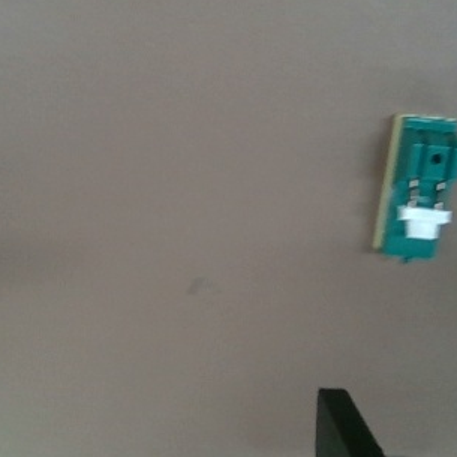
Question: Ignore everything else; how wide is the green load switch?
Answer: Roughly 50 mm

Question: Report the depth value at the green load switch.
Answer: Roughly 460 mm

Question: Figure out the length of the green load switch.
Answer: Roughly 123 mm

